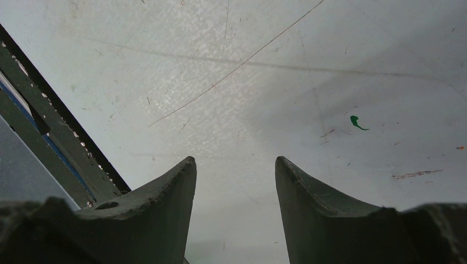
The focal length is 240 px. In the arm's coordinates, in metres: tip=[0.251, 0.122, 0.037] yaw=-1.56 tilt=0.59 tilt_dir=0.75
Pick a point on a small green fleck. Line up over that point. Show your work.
Small green fleck: pixel (354, 118)
Where the gripper would land: (253, 138)
Error right in the image ≈ 0.063 m
Error up in the image ≈ 0.026 m
Image right, in the arm's axes = (cos(yaw), sin(yaw)) = (cos(-1.56), sin(-1.56)) = (0.011, -1.000)
Image up, in the arm's axes = (-sin(yaw), cos(yaw)) = (1.000, 0.011)
Move = error right × image right + error up × image up = 0.063 × (0.011, -1.000) + 0.026 × (1.000, 0.011) = (0.027, -0.063) m
New position = tip + move = (0.251, 0.122) + (0.027, -0.063) = (0.278, 0.059) m
Length of the move = √(0.027² + (-0.063)²) = 0.069 m
Lined up to begin with (within 0.02 m)? 0.069 ≥ 0.02, so no
